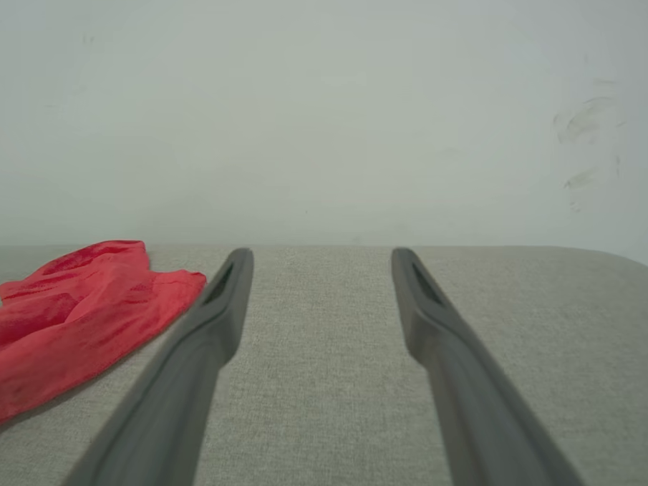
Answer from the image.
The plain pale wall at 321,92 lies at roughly 20.1 inches from the camera.
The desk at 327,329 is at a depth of 11.0 inches.
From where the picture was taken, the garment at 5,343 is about 8.2 inches away.
